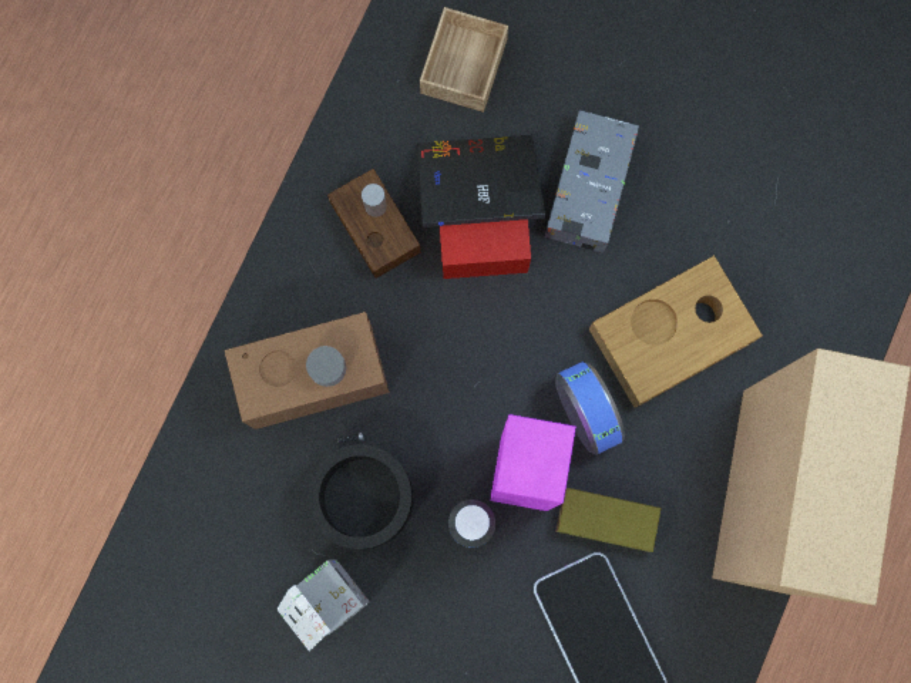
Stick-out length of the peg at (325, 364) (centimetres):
2.2
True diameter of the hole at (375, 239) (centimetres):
1.6
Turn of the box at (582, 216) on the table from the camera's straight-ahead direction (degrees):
17
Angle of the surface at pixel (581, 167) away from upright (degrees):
90
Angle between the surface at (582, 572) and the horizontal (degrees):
0
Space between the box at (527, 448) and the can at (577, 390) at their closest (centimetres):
2.2
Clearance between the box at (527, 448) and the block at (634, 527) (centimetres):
1.2
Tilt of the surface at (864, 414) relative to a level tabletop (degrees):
0
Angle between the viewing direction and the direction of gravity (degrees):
10
